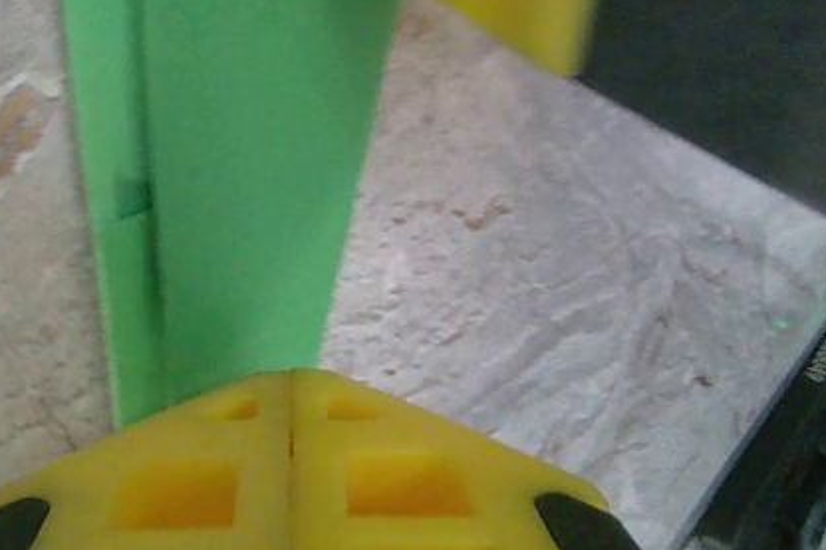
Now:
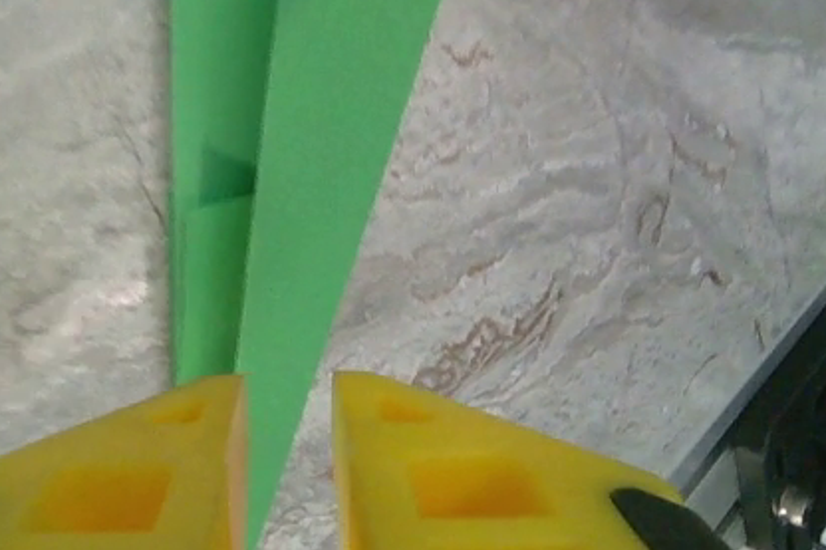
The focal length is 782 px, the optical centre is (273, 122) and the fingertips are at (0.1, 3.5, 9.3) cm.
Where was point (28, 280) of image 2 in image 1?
out of view
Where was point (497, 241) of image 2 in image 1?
[496, 412]
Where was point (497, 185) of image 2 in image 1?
[501, 352]
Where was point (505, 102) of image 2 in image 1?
[518, 257]
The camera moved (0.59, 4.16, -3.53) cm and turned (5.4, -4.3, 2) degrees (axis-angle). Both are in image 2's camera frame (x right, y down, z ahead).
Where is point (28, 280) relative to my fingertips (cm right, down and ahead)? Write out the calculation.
Same point in image 1: out of view, so can't triangulate
Depth: about 11.6 cm
Right of the camera = (x - centre x) * depth / focal length = (28 - 273) * 11.6 / 782 = -3.6 cm
Down from the camera = (y - centre y) * depth / focal length = (280 - 122) * 11.6 / 782 = 2.3 cm
Offset = (right, down, depth) - fingertips = (-3.6, 2.3, 11.6) - (0.1, 3.5, 9.3) = (-3.7, -1.2, 2.3) cm
Between the fingers? no
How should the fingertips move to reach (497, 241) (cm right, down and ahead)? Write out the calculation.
Same point in image 1: (496, 412)
Lens distortion: small
With the camera's turn undone = (496, 412) rotated by (-5.4, 4.3, -2) degrees = (584, 498)
Disparity in y = 498 - 241 = 257 px
Pixels from centre = 498 - 122 = 376 px
Depth = (focal length * move down - pixels from centre * move ahead) / disparity = (782 * 4.16 - 376 * (-3.53)) / 257 = (3253.12 - (-1327.28)) / 257 = 4580.4 / 257 = 17.8 cm
Right of the camera = (x - centre x) * depth / focal length = (497 - 273) * 17.8 / 782 = 5.1 cm
Down from the camera = (y - centre y) * depth / focal length = (241 - 122) * 17.8 / 782 = 2.7 cm
Offset = (right, down, depth) - fingertips = (5.1, 2.7, 17.8) - (0.1, 3.5, 9.3) = (5.0, -0.8, 8.5) cm
Between the fingers? no
